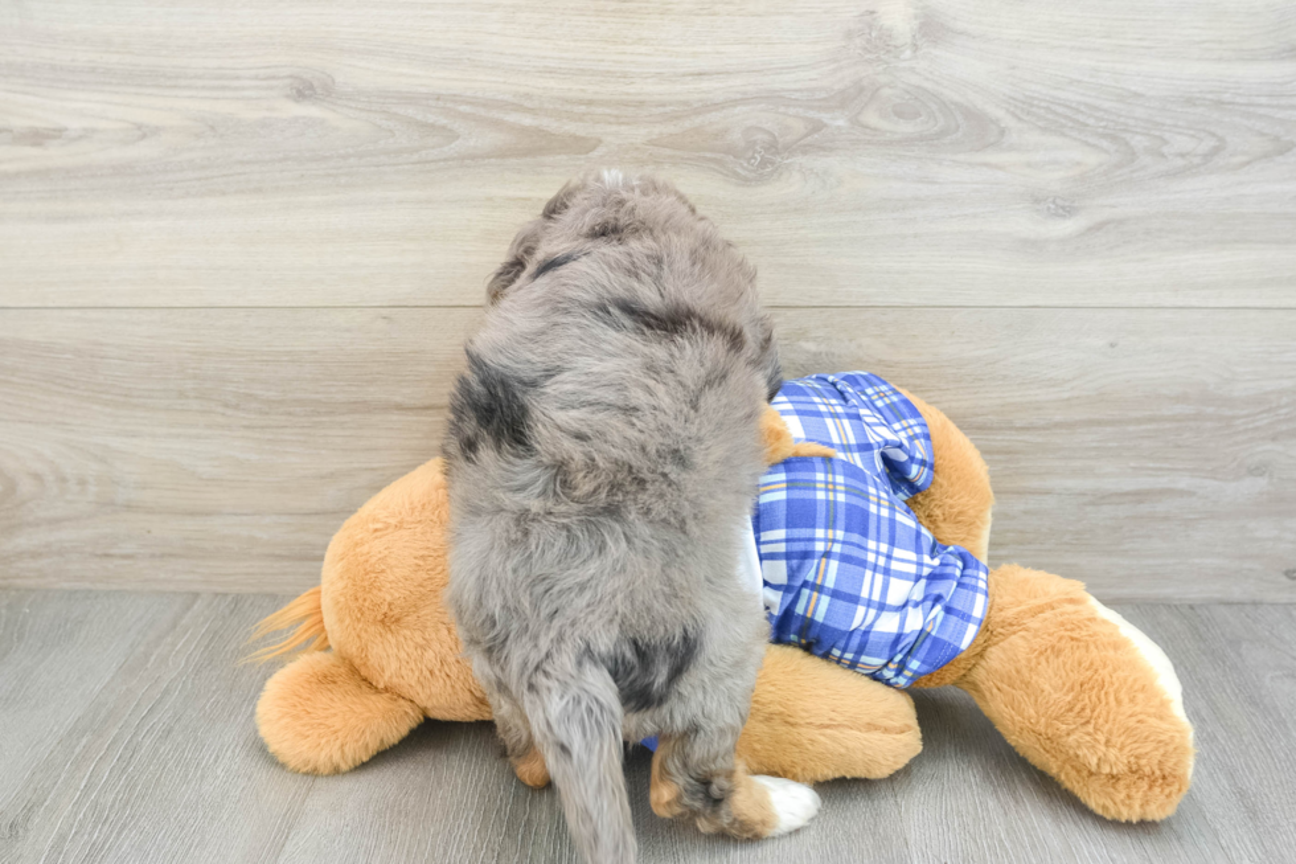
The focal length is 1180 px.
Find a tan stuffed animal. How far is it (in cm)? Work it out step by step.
Location: (798, 697)
Edges: (262, 631), (1174, 684)
Apparent span = √((1174 - 262)² + (684 - 631)²) = 914 px
Physical span ≈ 42.3 cm
Depth = focal length × physical span / apparent span = 1180 × 42.3 / 914 = 54.6 cm
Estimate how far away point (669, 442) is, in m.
0.441
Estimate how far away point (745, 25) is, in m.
0.582
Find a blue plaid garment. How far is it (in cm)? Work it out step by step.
Location: (862, 536)
Edges: (817, 375), (899, 684)
Apparent span = √((899 - 817)² + (684 - 375)²) = 320 px
Physical span ≈ 14.4 cm
Depth = focal length × physical span / apparent span = 1180 × 14.4 / 320 = 53.1 cm
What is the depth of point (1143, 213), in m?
0.604
